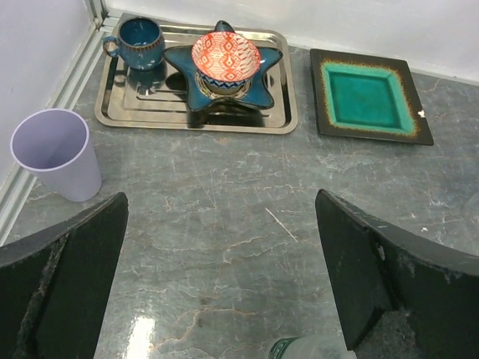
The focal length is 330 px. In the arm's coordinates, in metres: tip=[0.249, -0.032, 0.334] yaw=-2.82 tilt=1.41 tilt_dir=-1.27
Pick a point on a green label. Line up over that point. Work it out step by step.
Green label: at (281, 346)
Going straight down, the gripper lands at: (197, 299)
Gap right in the image ≈ 0.101 m
Gap up in the image ≈ -0.055 m
Image right, in the arm's axes = (cos(yaw), sin(yaw)) = (cos(-2.82), sin(-2.82)) = (-0.949, -0.316)
Image up, in the arm's axes = (-sin(yaw), cos(yaw)) = (0.316, -0.949)
Move = gap right · image right + gap up · image up = 0.101 · (-0.949, -0.316) + (-0.055) · (0.316, -0.949) = (-0.113, 0.020) m
Goal = tip + move = (0.249, -0.032) + (-0.113, 0.020) = (0.136, -0.012) m
Distance to move = √((-0.113)² + 0.020²) = 0.115 m
Lined up to begin with (within 0.02 m)? 0.115 ≥ 0.02, so no
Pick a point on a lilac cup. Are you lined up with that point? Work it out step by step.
Lilac cup: at (50, 142)
Going straight down, the gripper lands at: (197, 299)
Gap right in the image ≈ -0.197 m
Gap up in the image ≈ 0.169 m
Image right, in the arm's axes = (cos(yaw), sin(yaw)) = (cos(-2.82), sin(-2.82)) = (-0.949, -0.316)
Image up, in the arm's axes = (-sin(yaw), cos(yaw)) = (0.316, -0.949)
Move = gap right · image right + gap up · image up = -0.197 · (-0.949, -0.316) + 0.169 · (0.316, -0.949) = (0.240, -0.098) m
Goal = tip + move = (0.249, -0.032) + (0.240, -0.098) = (0.489, -0.130) m
Distance to move = √(0.240² + (-0.098)²) = 0.259 m
Lined up (within 0.02 m)? 0.259 ≥ 0.02, so no
